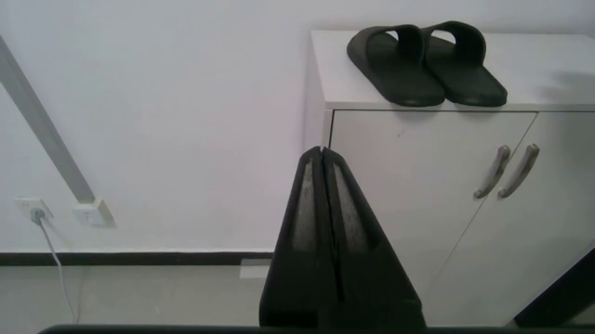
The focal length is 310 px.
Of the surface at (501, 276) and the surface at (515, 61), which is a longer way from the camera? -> The surface at (501, 276).
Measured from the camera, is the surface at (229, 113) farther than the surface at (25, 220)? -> Nope.
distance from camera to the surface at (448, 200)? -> Approx. 42.1 cm.
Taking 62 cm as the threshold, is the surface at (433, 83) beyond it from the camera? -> Nope.
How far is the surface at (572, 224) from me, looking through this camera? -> Approx. 47.3 cm.
